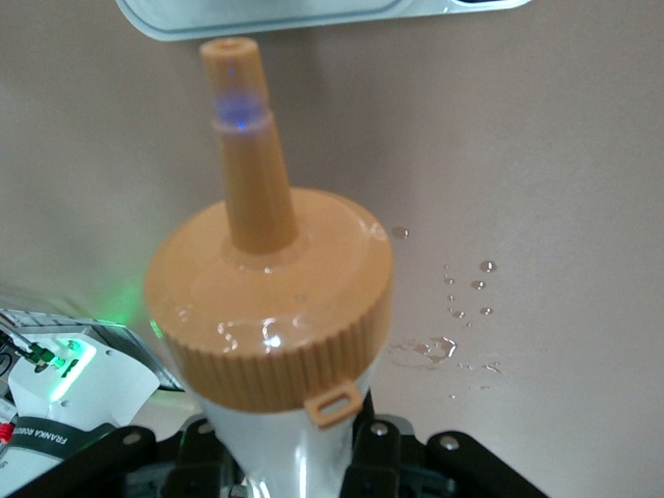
Prompt: how about point x=488, y=453, is it farther than 0.044 m from the camera
(Y/N)
Response: Y

Prompt: Report the depth value at point x=293, y=376. A rough figure will do. Tell me briefly.
Response: About 0.07 m.

Prompt: Can you tell how much farther the camera is from point x=54, y=320 than from point x=178, y=25? A rough figure will do. Tell me briefly.
Response: Around 0.37 m, I think.

Prompt: Out of point x=621, y=158 and point x=216, y=366, which is closer in? Tell me briefly.
Response: Closer: point x=216, y=366

Prompt: What's the depth of point x=273, y=298 in this frame? A rough figure will do. Tell me briefly.
Response: About 0.08 m.

Prompt: Judging from the image, how far is point x=621, y=158 from point x=54, y=320? A rough figure will do. Tell me briefly.
Response: About 0.68 m, straight-line.

